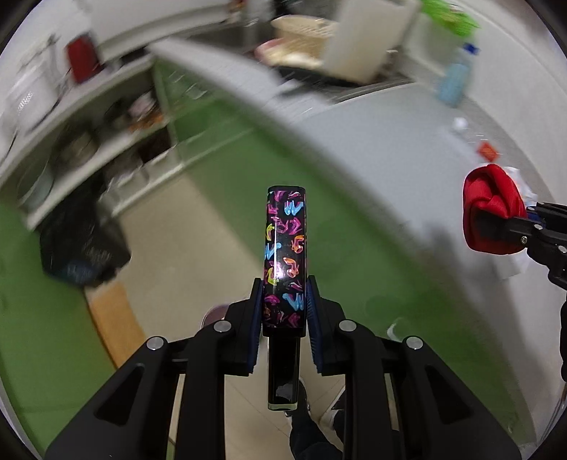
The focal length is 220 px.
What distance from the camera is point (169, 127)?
0.939 meters

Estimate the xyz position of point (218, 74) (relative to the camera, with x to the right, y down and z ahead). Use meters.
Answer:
(-0.121, -0.293, 0.329)

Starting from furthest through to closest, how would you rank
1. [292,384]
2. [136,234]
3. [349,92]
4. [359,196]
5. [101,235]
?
[136,234] > [101,235] > [349,92] > [359,196] > [292,384]

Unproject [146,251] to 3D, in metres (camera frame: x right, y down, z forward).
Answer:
(-0.723, 0.116, 1.009)

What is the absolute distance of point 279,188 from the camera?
121 millimetres

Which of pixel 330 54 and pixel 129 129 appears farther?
pixel 129 129

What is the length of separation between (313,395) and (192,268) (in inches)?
32.33

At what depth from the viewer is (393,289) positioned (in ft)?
1.019

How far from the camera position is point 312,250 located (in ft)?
1.596

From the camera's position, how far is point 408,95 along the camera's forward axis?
377 millimetres

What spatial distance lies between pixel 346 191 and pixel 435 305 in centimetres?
20.1

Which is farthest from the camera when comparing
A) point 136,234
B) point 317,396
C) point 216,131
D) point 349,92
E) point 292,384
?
point 136,234

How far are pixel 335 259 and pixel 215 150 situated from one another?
0.453 metres

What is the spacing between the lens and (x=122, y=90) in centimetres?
74.5

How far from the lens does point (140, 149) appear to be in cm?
104.6

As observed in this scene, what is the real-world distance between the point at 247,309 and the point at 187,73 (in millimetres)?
559

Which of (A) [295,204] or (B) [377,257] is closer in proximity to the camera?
(A) [295,204]

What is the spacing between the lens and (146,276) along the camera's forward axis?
0.951 m

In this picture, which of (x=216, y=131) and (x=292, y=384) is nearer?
(x=292, y=384)

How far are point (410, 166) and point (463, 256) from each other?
0.137 meters

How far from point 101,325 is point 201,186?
3.120ft

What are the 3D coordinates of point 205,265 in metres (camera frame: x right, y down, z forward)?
(-0.374, 0.173, 1.011)

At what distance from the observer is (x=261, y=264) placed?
3.420 ft
